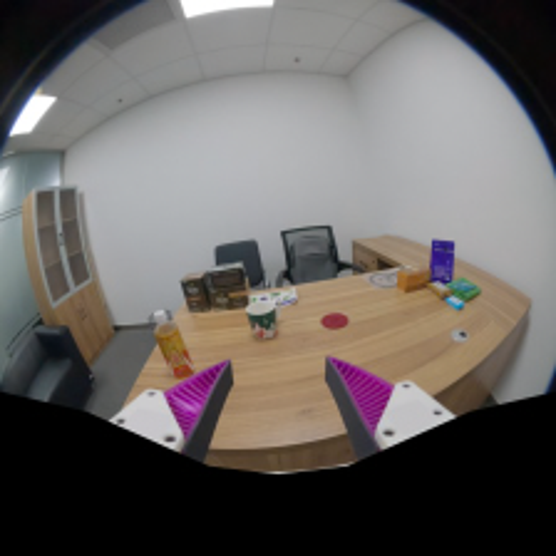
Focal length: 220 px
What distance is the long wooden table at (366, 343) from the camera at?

0.54 meters

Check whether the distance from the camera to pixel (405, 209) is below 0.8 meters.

No

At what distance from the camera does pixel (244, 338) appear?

0.64 meters

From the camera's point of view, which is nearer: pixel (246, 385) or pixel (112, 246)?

Pixel (246, 385)

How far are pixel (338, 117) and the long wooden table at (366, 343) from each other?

2.07 meters

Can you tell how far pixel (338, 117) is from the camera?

1.63 meters

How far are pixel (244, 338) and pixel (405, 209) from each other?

1.56 meters

